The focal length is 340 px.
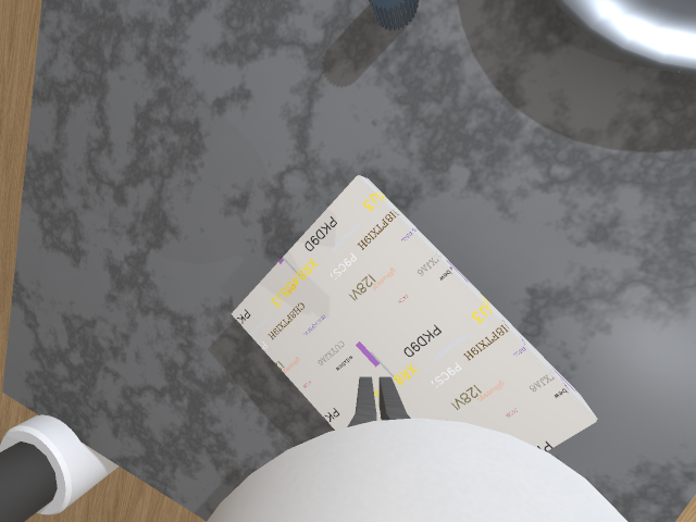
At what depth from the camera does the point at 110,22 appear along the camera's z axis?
0.801 feet

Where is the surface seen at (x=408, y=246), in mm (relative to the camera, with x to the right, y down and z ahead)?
(33, -8, 185)

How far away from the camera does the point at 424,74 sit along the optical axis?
19.4cm

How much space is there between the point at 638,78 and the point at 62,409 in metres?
0.49

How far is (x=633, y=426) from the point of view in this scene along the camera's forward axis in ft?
0.63

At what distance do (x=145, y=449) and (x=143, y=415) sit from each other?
0.106 feet

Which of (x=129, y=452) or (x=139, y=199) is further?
(x=129, y=452)

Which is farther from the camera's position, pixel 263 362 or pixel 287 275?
pixel 263 362

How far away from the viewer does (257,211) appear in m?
0.23

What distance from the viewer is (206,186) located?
0.797 ft

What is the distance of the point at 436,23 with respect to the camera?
0.19 m

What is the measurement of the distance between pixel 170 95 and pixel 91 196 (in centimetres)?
10.7

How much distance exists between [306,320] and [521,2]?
0.21 m

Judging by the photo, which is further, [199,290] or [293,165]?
[199,290]

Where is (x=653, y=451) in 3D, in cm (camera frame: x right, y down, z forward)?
(16.9, 10.6, 19.1)

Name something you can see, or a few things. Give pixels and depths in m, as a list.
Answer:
- book [401, 328]: 0.193 m

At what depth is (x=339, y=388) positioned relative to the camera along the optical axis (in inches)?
8.26

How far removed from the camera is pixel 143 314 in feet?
0.91
